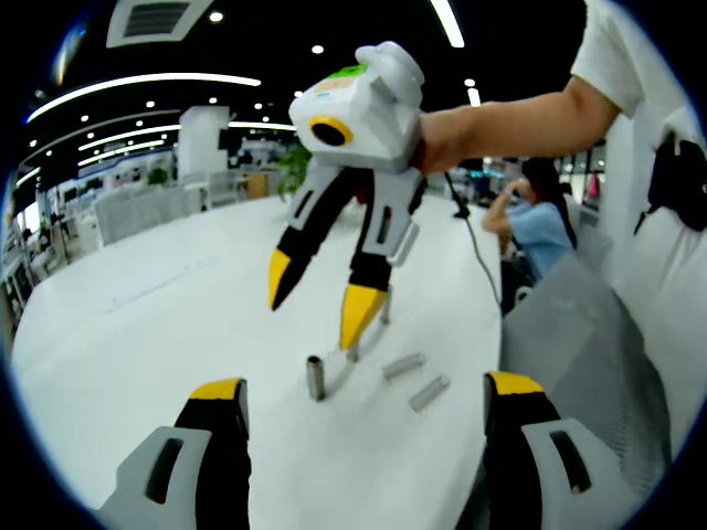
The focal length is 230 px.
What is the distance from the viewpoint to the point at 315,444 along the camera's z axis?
0.162 meters

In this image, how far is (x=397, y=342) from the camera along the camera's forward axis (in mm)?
295

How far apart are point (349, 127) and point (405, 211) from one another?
6.4cm

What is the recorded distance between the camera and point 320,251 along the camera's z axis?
0.556 metres

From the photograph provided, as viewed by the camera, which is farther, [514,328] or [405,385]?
[514,328]

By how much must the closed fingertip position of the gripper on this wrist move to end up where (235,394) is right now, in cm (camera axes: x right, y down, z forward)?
(-5.9, -0.3, -3.3)

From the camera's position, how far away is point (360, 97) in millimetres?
97

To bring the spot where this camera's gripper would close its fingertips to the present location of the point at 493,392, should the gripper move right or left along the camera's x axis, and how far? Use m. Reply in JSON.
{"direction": "right", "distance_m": 0.054}

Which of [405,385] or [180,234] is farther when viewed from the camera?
[180,234]

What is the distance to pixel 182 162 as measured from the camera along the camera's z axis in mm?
3768

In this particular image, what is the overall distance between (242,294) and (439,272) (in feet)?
1.313

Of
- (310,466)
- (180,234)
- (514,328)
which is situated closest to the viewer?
(310,466)

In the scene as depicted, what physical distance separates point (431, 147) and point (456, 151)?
3.3cm

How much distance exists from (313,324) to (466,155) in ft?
0.922

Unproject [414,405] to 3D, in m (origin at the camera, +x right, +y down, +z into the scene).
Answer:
(0.054, 0.138, 0.206)

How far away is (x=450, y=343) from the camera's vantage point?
29.4 cm

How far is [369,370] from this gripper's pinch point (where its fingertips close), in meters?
0.146

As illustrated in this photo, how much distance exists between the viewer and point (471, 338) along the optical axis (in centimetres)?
30.4

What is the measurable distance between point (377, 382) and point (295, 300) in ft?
0.631

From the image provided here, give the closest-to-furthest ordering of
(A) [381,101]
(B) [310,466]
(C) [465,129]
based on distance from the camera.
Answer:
(A) [381,101]
(B) [310,466]
(C) [465,129]

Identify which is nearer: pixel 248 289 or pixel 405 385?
pixel 405 385

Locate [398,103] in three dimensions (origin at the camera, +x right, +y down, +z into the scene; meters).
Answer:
(0.022, -0.100, 0.113)

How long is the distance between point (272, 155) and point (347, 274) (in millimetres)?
6178

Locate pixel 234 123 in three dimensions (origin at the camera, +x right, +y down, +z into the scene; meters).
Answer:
(-3.088, -3.589, 4.276)

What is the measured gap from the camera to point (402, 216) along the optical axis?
0.484 feet

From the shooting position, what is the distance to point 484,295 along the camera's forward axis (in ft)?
1.372

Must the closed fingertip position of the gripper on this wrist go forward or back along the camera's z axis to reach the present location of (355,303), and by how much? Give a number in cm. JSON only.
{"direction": "forward", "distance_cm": 4.0}
